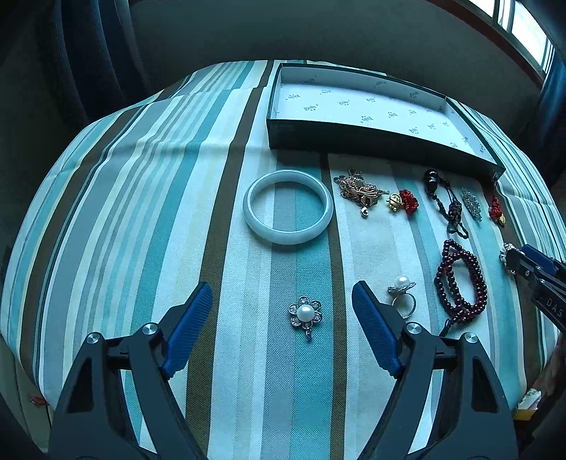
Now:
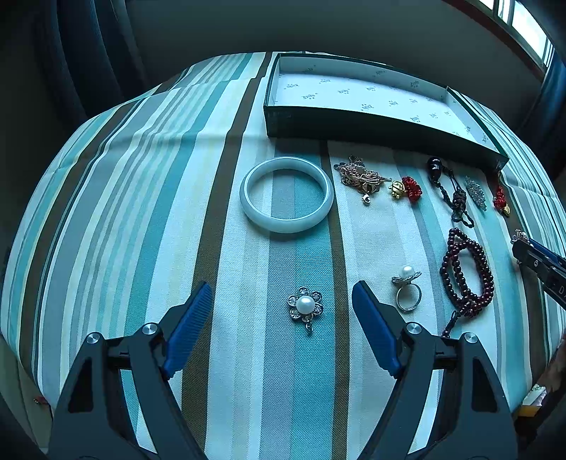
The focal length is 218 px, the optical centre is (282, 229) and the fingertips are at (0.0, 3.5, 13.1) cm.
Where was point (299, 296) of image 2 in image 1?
[299, 305]
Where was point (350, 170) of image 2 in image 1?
[349, 183]
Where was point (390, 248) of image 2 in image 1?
[386, 259]
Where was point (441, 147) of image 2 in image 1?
[438, 158]
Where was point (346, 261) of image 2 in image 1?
[345, 272]
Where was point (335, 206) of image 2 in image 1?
[334, 219]
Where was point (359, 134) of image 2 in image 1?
[358, 147]
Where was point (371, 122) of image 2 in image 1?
[370, 135]
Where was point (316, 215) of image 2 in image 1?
[316, 228]
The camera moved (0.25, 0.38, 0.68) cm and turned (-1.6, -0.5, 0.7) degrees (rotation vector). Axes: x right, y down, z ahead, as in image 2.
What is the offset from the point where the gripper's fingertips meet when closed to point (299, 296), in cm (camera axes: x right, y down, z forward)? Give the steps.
In image 1: (299, 305)
Lens distortion: small
Corrected for the turn = (299, 305) rotated by (1.6, 0.5, -0.7) degrees = (302, 298)
Disparity in x = 302 − 299 = 3 px, too small to triangulate
Depth ≈ 12.2 cm
Right of the camera ≈ 0.9 cm
Down from the camera ≈ 3.9 cm
From the fingertips = (right, down, depth) − fingertips = (0.9, 3.9, 12.2) − (0.0, 3.5, 13.1) = (0.9, 0.4, -0.9) cm
Between the fingers? yes
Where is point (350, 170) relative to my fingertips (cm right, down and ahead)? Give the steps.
In image 1: (349, 183)
Lens distortion: small
Corrected for the turn = (349, 183) rotated by (1.6, 0.5, -0.7) degrees = (351, 176)
Disparity in y = 176 − 170 = 6 px, too small to triangulate
Depth ≈ 16.6 cm
Right of the camera ≈ 5.5 cm
Down from the camera ≈ -4.8 cm
From the fingertips = (right, down, depth) − fingertips = (5.5, -4.8, 16.6) − (0.0, 3.5, 13.1) = (5.5, -8.3, 3.5) cm
Between the fingers? no
